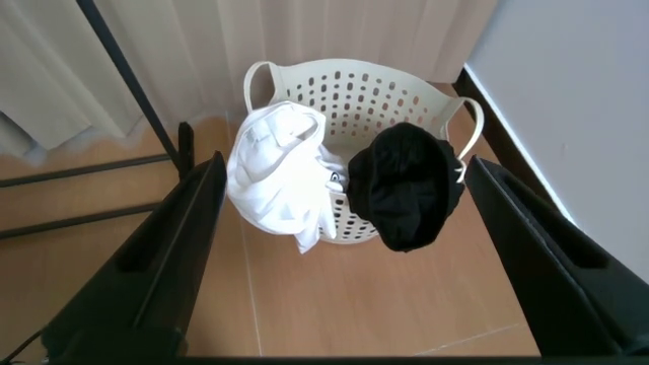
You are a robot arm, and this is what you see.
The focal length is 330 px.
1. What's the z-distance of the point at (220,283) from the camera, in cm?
81.6 centimetres.
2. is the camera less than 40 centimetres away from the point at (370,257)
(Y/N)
N.
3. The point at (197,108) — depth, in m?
1.042 metres.
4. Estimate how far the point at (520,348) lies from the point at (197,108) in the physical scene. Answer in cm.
111.2 centimetres.
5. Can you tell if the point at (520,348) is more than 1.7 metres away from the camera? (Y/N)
N.
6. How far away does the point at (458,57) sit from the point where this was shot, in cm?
108.9 centimetres.
